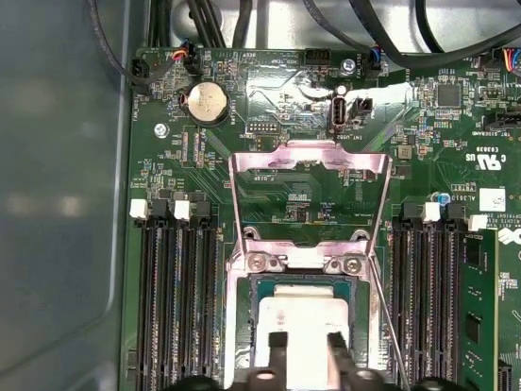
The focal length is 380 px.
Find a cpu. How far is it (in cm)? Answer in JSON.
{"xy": [310, 307], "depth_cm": 17.8}
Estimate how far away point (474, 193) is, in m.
0.188
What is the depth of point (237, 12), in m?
0.211
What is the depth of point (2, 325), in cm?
11.2
